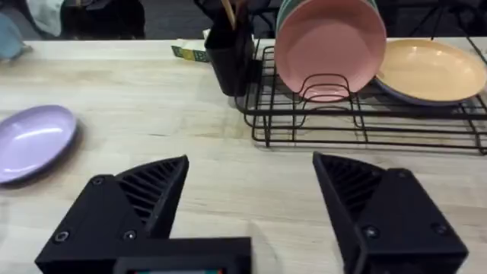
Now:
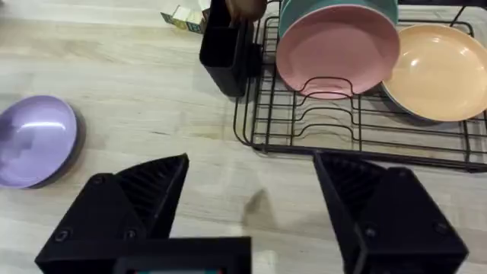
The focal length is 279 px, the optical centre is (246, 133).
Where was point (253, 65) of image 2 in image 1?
[253, 75]
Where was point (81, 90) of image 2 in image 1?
[86, 105]
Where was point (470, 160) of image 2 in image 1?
[482, 144]
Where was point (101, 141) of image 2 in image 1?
[98, 144]
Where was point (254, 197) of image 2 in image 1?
[256, 188]
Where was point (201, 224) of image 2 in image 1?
[195, 218]
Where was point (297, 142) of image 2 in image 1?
[299, 137]
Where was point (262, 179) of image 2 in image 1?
[264, 171]
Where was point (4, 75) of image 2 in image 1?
[16, 97]
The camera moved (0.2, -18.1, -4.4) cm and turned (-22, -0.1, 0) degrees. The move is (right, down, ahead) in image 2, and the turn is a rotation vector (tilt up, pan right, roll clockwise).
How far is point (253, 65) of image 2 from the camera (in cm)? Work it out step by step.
Same point in image 1: (253, 75)
Lens distortion: small
With the camera's turn undone = (253, 75) rotated by (22, 0.1, 0) degrees = (255, -53)
Shift in y = -53 − 65 = -118 px
Pixels from centre = -53 − 133 = -186 px
Depth = (focal length × move down − pixels from centre × move ahead) / shift = (279 × (-18.1) − (-186) × (-4.4)) / (-118) = (-5049.9 − 818.4) / (-118) = -5868.3 / (-118) = 49.7 cm
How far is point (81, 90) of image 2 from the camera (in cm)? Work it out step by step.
Same point in image 1: (86, 105)
Lens distortion: small
With the camera's turn undone = (86, 105) rotated by (22, 0.1, 0) degrees = (67, -14)
Shift in y = -14 − 90 = -104 px
Pixels from centre = -14 − 133 = -147 px
Depth = (focal length × move down − pixels from centre × move ahead) / shift = (279 × (-18.1) − (-147) × (-4.4)) / (-104) = (-5049.9 − 646.8) / (-104) = -5696.7 / (-104) = 54.8 cm
